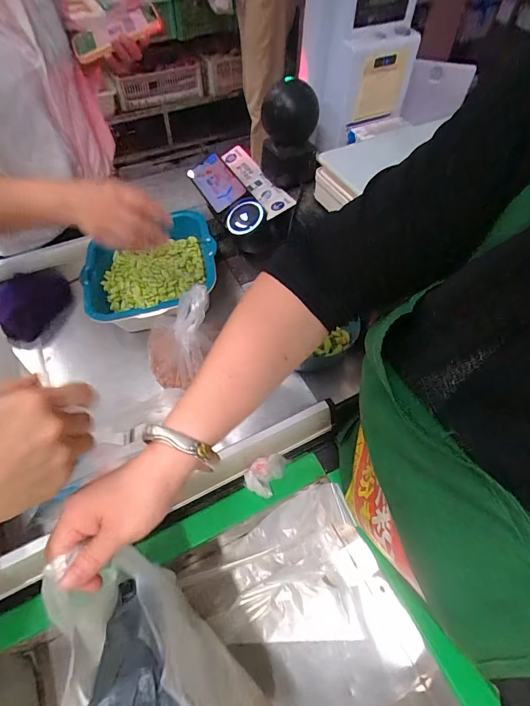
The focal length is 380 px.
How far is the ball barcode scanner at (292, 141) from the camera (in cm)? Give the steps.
Edge pixels: (289, 77), (287, 191)
Physical span ≈ 19.3 cm
Apparent span = √((289 − 287)² + (191 − 77)²) = 114 px
Distance = focal length × physical span ÷ apparent span = 380 × 19.3 ÷ 114 = 64.3 cm
